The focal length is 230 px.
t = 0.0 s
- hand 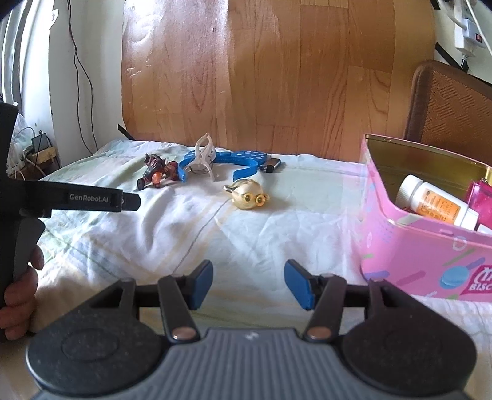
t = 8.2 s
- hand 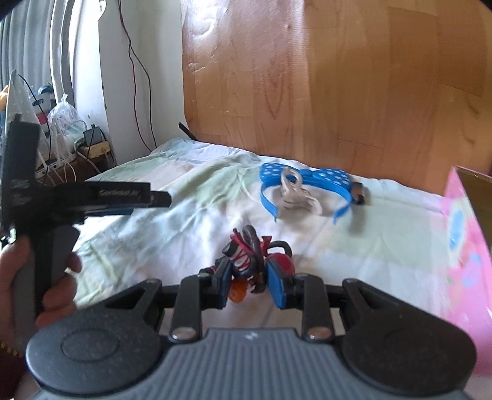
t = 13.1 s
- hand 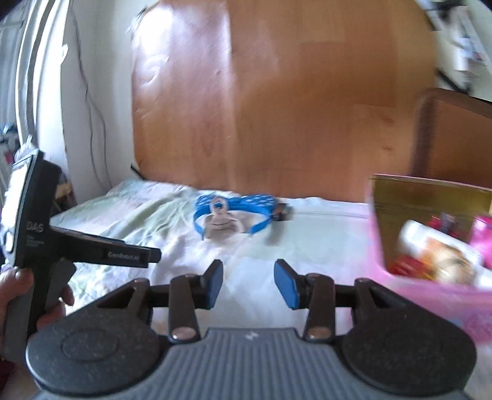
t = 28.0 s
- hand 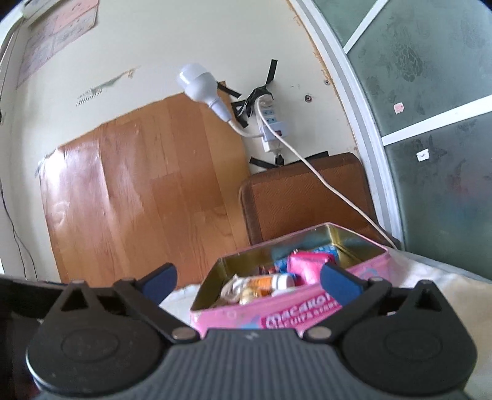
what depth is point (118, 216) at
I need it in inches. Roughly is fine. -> 23
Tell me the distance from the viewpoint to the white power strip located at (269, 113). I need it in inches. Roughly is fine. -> 22
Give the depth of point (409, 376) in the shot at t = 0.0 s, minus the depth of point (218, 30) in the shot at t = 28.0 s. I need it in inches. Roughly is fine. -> -22
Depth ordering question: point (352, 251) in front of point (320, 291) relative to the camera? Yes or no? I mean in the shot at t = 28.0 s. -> no
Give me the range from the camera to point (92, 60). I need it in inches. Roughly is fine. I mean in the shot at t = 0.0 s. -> 19
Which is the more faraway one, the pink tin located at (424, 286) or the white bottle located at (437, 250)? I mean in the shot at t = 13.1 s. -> white bottle
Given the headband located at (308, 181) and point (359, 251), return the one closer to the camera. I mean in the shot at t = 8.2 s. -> point (359, 251)
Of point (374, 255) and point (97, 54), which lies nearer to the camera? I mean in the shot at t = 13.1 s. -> point (374, 255)
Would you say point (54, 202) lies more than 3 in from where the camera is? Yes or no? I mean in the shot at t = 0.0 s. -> yes
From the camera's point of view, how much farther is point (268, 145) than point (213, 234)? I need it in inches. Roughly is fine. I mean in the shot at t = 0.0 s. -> 10
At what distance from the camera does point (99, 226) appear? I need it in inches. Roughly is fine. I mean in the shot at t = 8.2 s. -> 11
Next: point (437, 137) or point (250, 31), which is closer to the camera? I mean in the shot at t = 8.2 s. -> point (437, 137)
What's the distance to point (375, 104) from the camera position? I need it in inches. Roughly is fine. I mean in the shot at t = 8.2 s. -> 12
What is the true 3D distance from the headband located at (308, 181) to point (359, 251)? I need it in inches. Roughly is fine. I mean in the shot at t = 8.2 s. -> 6
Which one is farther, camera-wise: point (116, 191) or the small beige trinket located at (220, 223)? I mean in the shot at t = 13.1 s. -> point (116, 191)
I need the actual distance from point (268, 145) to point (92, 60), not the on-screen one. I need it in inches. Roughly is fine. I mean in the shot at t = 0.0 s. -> 26
